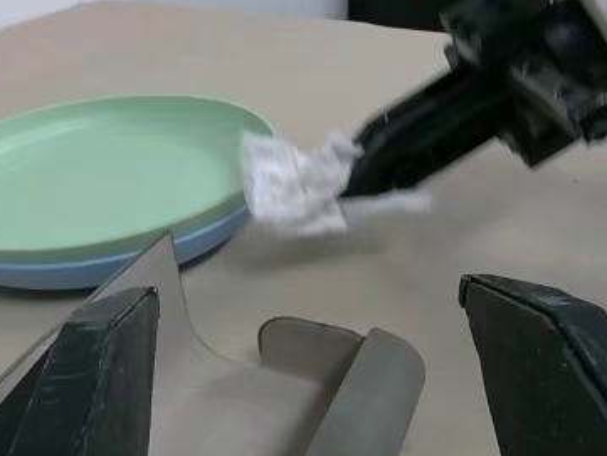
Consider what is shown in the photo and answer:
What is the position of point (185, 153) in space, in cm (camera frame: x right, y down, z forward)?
(-6.9, -4.3, 38.4)

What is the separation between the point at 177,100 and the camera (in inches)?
16.60

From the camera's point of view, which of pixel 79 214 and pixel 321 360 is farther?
pixel 79 214

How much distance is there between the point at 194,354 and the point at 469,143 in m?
0.136

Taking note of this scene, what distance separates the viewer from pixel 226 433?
0.675 feet

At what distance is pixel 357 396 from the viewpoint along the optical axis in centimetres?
18.6

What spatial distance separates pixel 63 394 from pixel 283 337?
16.3cm

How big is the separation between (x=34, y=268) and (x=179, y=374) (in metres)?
0.081

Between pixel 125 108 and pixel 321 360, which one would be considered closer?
pixel 321 360

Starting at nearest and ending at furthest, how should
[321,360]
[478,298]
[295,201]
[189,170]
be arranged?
1. [478,298]
2. [321,360]
3. [295,201]
4. [189,170]

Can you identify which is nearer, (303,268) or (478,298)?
(478,298)

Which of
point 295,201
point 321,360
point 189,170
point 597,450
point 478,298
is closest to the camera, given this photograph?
point 597,450

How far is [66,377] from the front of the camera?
0.228 feet

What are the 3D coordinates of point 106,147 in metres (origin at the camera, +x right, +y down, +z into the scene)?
(-0.121, -0.050, 0.398)

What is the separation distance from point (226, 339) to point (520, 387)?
16.9 cm

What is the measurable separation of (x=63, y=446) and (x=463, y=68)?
23.6 centimetres

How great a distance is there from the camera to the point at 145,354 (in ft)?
0.304

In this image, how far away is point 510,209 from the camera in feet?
1.069

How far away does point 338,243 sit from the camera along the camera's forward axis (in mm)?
299

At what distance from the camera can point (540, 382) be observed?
8.1 cm

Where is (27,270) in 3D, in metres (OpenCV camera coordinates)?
(-0.113, 0.017, 0.261)

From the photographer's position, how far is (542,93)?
0.230m
